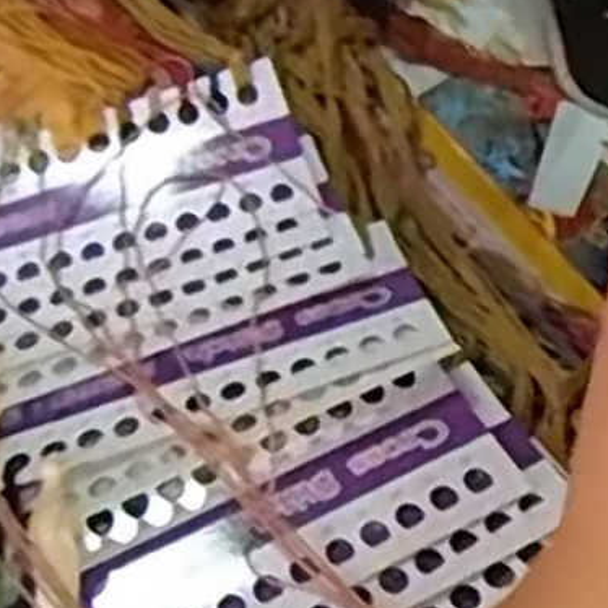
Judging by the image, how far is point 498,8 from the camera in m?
1.540

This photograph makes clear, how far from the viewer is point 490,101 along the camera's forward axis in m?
1.482

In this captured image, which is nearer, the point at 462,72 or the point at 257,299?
the point at 257,299

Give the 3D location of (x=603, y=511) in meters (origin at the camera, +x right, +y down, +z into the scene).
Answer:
(0.077, 0.054, 0.332)

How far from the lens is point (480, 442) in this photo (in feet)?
1.517

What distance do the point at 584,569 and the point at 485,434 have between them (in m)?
0.138

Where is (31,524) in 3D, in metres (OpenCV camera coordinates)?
(-0.092, 0.075, 0.451)

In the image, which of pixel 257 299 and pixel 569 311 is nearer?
pixel 257 299

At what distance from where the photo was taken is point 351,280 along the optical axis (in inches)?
20.24

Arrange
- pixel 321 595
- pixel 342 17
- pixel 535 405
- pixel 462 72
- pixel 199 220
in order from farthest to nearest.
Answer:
pixel 462 72
pixel 342 17
pixel 199 220
pixel 535 405
pixel 321 595

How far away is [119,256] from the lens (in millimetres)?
536

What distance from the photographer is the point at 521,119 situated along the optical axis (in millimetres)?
1466

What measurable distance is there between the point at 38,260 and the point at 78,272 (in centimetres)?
1.9

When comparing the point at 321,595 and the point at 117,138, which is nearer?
the point at 321,595

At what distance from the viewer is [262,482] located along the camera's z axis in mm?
467

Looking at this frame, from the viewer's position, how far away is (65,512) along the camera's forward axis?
448mm

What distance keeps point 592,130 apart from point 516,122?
0.086m

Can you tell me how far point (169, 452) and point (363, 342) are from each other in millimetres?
83

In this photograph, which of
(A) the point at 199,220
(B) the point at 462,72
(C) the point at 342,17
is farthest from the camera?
(B) the point at 462,72

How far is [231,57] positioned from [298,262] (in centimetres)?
11.3

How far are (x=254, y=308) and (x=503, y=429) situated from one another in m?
0.108

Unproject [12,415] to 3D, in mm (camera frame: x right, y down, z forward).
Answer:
(-107, 41, 490)

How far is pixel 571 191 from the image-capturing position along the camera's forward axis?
1.418 metres
